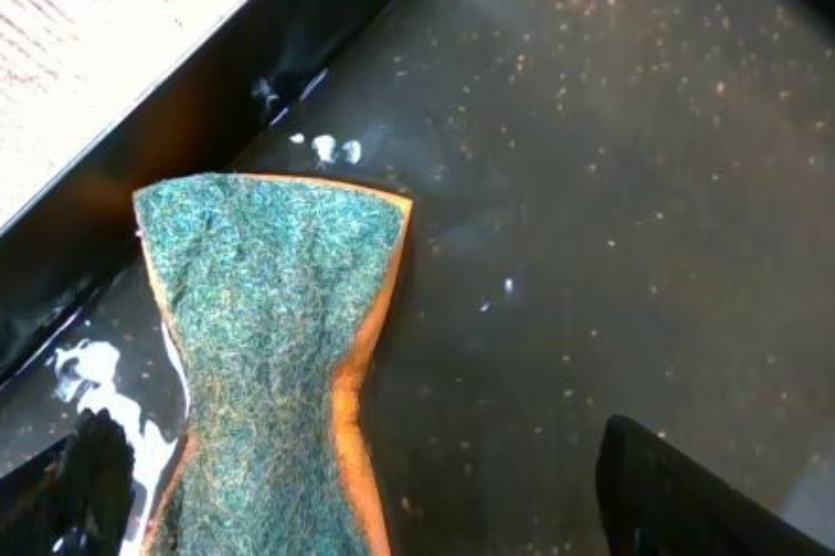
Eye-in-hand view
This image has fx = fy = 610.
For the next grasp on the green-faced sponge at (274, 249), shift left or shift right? Left.
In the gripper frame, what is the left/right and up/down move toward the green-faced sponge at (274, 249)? 1.5 centimeters to the left / 2.3 centimeters up.
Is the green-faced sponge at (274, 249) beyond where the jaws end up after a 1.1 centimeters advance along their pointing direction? Yes.
